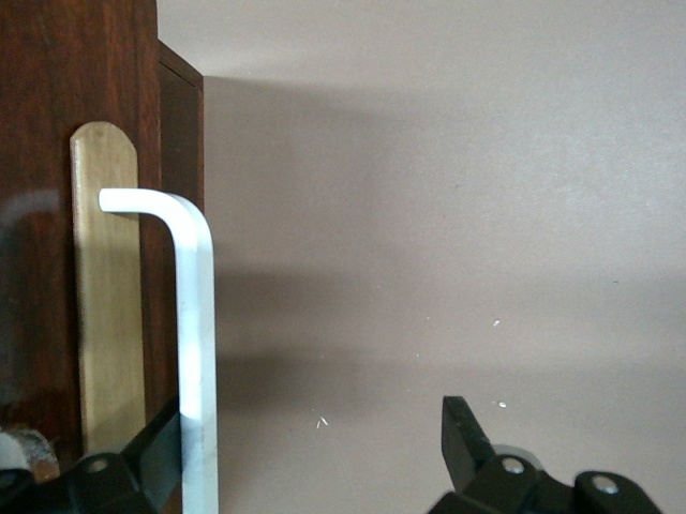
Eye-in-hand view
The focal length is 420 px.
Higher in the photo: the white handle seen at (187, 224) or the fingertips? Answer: the white handle seen at (187, 224)
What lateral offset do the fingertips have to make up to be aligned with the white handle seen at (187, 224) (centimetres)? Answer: left by 3.6 centimetres
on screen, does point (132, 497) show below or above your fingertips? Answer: below
